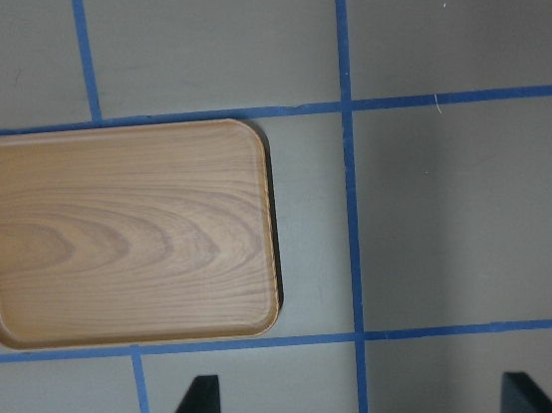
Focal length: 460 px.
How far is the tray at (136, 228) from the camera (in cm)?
48.4
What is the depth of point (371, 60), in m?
0.43
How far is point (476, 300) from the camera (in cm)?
48.3
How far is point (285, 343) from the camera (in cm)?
49.5
